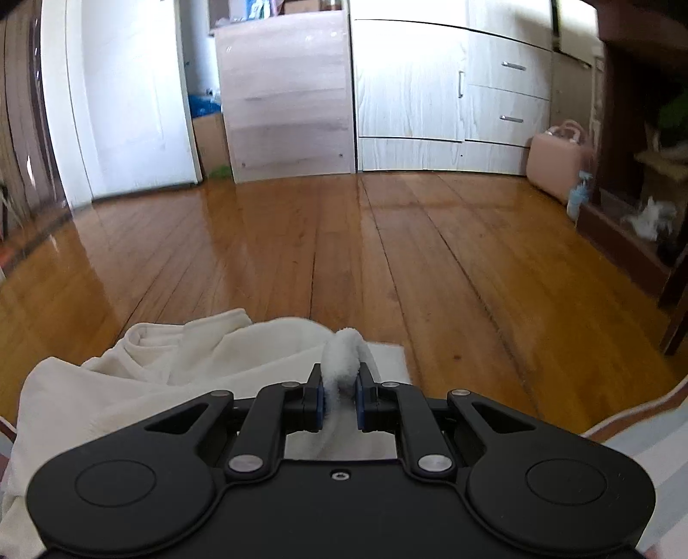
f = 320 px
Tell me how far into the scene the spot at pixel <357, 218> sits, measured from the camera. Measure in mm. Number only. Answer: 749
Is the spot at pixel <332, 383> set back farther from the camera than the spot at pixel <491, 333>? Answer: No.
From the camera, how far is the spot at pixel <259, 184>? Measure in mm. Number only. Answer: 1046
For the spot at pixel <395, 119> and the spot at pixel <214, 242>, which is farther from the camera? Answer: spot at pixel <395, 119>
Camera-to-spot at pixel <124, 374> range? Measure in mm. Number only. Answer: 321
Distance, the spot at pixel <332, 383> to the spot at pixel <214, 242>? Measure in mm. Number only. Answer: 650
Measure the straight-line distance from the spot at pixel <259, 184> to the spot at pixel <357, 218>. Measure in mm. Number only. Answer: 479
